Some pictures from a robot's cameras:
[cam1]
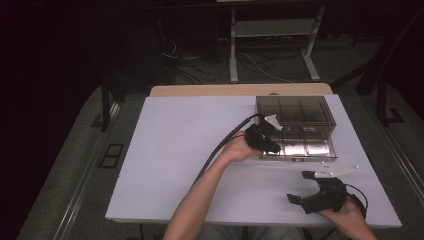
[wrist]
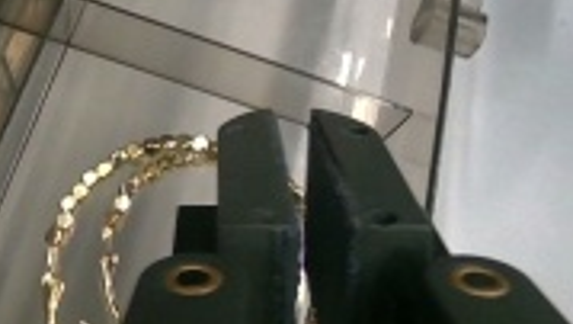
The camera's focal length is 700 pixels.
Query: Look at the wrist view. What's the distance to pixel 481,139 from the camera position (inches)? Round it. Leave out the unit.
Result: 7
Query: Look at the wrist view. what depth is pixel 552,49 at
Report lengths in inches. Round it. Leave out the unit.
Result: 8
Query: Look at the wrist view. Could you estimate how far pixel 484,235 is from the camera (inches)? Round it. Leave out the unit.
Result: 7
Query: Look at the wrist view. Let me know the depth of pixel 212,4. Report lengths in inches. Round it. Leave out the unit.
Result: 7
